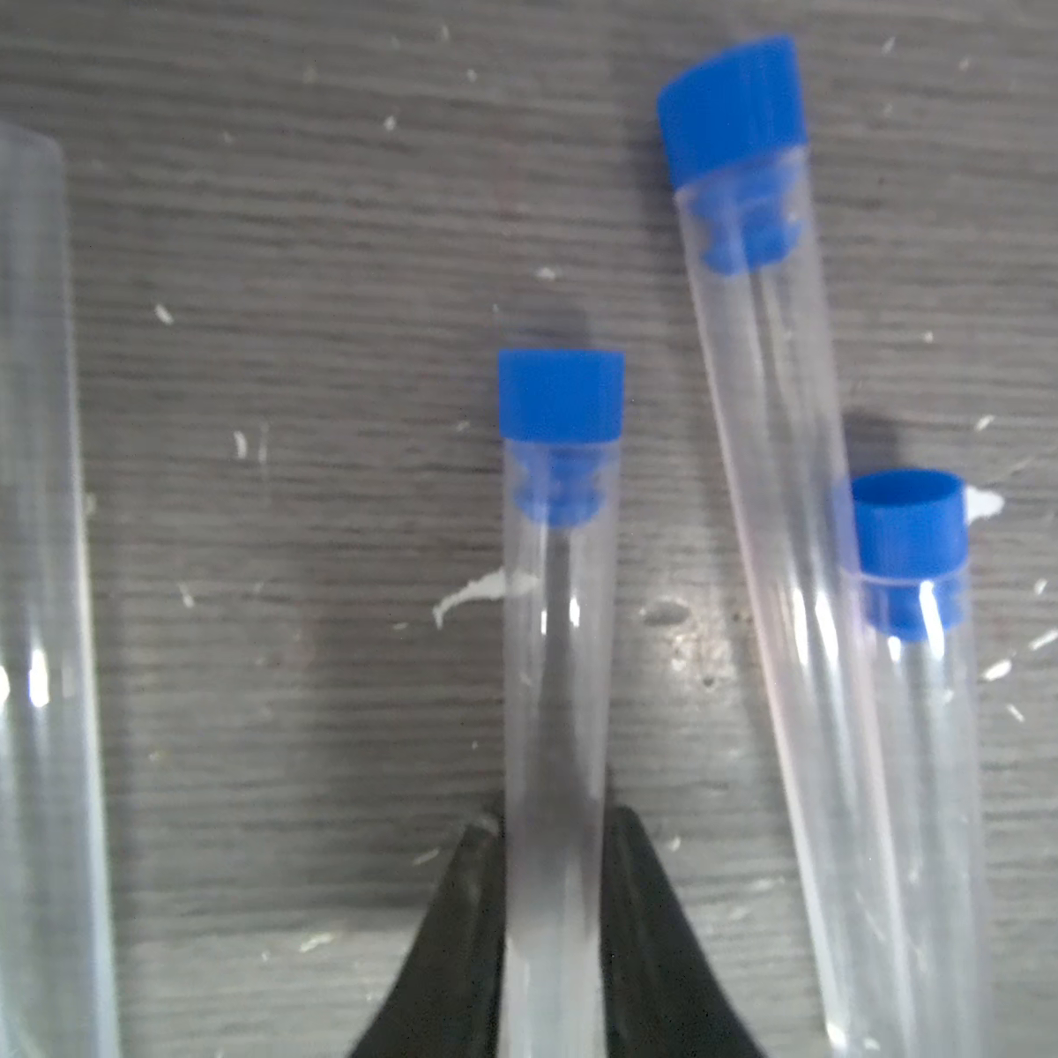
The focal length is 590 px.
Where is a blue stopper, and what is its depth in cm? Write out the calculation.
Pixel: (912, 526)
Endpoints: (907, 469), (919, 640)
Size in pixels = sqrt((919 - 907)^2 + (640 - 469)^2) = 171 px
True size: about 2.5 cm
Depth = focal length * true size / size in pixels = 590 * 2.5 / 171 = 8.6 cm
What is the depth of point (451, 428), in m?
0.08
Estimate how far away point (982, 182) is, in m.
0.08
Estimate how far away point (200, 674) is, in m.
0.09
